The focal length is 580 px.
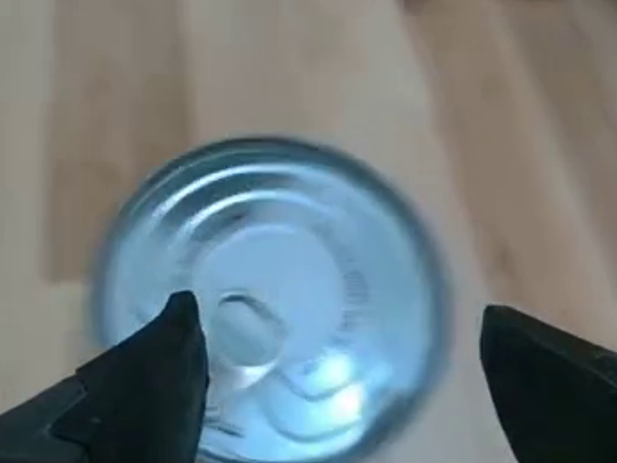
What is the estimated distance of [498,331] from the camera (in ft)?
0.33

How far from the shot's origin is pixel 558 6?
250 mm

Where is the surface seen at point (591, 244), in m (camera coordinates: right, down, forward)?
(0.095, 0.004, 0.196)

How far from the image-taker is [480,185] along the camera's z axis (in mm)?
199

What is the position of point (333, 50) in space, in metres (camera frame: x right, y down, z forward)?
(0.009, -0.067, 0.215)

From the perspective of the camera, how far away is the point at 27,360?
14.8 cm

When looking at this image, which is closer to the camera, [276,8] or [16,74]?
[16,74]

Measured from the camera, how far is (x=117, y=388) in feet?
0.23

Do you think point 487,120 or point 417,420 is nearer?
point 417,420

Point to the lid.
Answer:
(276, 299)

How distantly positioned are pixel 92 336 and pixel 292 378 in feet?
0.21

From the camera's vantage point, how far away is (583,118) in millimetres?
222

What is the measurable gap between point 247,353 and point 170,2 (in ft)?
0.48

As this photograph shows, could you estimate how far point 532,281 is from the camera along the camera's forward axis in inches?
7.29

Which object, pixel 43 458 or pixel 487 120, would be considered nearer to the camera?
pixel 43 458

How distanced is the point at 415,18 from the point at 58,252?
16.1cm

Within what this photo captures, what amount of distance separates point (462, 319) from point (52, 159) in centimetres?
13.3

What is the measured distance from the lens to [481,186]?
0.20 meters
